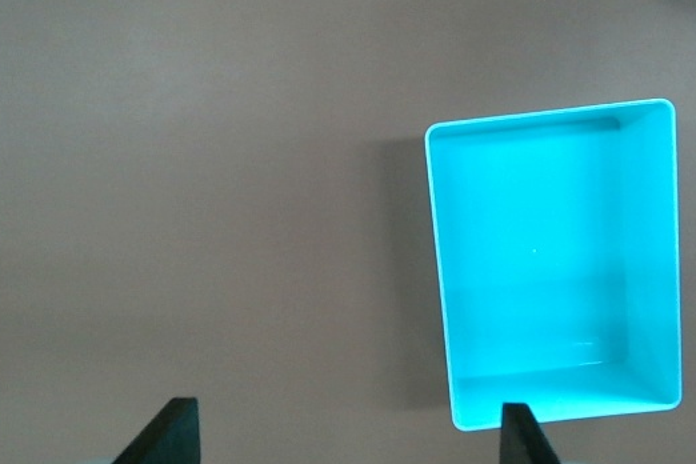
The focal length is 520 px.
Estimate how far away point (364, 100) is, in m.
0.59
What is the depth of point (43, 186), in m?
0.60
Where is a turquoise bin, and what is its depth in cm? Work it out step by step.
Location: (555, 202)
Edges: (439, 277), (678, 253)
Apparent size = sqrt((678 - 439)^2 + (277 - 253)^2) = 240 px
Actual size ≈ 25.5 cm
Depth = focal length * actual size / apparent size = 520 * 25.5 / 240 = 55.2 cm
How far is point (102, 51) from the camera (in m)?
0.58
